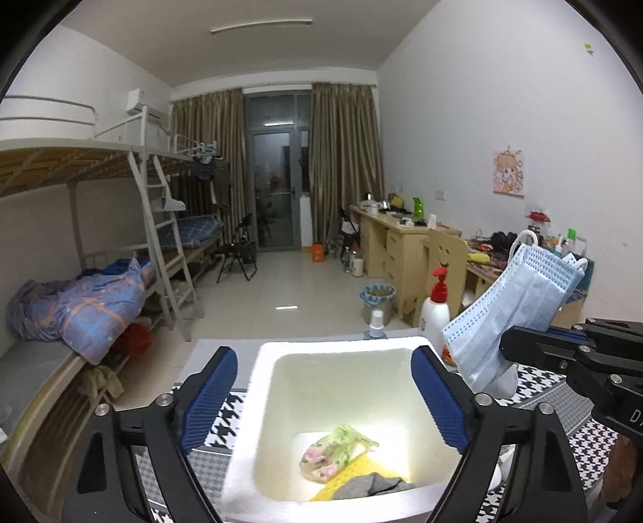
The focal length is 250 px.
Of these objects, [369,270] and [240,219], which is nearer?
[369,270]

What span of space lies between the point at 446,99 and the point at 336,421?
8.120 feet

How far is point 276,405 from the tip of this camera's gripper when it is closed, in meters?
0.10

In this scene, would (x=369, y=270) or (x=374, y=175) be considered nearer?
(x=369, y=270)

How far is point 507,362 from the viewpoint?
0.10 meters

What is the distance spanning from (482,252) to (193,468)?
57.50 inches

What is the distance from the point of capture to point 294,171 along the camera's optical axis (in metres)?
3.55

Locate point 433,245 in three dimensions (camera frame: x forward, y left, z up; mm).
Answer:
(1263, -604, 194)

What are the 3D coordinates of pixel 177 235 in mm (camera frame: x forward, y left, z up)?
(1720, 1180, 358)

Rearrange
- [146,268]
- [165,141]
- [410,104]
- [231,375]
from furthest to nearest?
[165,141], [410,104], [146,268], [231,375]

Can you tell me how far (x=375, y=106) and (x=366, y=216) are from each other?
2141 mm

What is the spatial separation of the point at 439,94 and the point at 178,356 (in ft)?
10.23

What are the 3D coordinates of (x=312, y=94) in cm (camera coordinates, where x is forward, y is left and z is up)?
(298.7, 16.9, 281.2)

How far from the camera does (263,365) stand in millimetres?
210

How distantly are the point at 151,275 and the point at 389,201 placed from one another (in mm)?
2720

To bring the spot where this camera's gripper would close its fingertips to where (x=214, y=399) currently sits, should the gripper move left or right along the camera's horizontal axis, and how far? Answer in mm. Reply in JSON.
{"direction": "left", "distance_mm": 45}

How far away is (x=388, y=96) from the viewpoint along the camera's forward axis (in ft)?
9.06

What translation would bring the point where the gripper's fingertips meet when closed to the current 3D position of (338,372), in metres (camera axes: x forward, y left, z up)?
(0.109, -0.015, -0.058)

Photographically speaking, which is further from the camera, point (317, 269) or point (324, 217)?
point (324, 217)

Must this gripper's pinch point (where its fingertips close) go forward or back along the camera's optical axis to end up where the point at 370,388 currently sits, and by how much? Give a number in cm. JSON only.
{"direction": "forward", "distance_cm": 11.7}

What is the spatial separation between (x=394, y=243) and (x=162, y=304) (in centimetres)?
196.0

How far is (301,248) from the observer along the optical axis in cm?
391.6

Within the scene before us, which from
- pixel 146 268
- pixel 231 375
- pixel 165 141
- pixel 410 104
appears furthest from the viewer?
pixel 165 141

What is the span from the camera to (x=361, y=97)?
10.051 feet

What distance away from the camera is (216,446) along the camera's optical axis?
263 millimetres

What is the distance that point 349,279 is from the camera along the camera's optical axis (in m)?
2.77

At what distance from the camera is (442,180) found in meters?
1.98
